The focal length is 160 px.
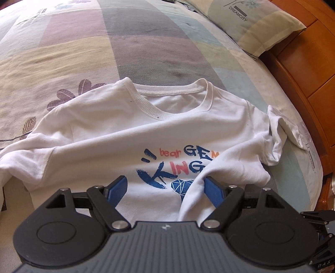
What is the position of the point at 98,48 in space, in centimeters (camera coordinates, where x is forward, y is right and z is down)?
(26.2, -14.1, -19.2)

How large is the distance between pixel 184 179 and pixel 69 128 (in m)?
0.167

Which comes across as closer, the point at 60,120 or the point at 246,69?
the point at 60,120

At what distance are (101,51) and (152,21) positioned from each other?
0.840ft

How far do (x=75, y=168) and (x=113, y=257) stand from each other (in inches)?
5.61

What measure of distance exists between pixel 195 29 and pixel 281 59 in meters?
0.486

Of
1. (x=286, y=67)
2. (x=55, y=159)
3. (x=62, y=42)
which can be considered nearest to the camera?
(x=55, y=159)

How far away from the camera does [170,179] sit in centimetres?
19.8

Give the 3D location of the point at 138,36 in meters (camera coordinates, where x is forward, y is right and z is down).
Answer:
(0.323, -0.067, -0.259)

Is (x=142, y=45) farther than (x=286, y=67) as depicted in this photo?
No

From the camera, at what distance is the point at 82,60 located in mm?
237

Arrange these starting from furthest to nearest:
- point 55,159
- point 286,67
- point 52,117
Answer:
point 286,67 > point 52,117 > point 55,159

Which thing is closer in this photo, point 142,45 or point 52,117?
point 52,117

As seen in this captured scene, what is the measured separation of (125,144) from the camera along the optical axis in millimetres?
185

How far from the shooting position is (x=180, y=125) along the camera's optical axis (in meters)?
0.228

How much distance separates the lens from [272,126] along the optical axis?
302 millimetres

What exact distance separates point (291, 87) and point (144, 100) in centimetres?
74.5

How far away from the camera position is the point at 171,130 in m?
0.219

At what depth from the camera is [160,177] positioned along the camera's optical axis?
0.638 feet

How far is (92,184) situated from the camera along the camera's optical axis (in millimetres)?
162

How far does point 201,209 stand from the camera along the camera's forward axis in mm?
170

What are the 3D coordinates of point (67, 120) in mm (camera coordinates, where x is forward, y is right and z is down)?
(174, -129, -28)

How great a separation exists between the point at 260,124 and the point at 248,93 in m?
0.118
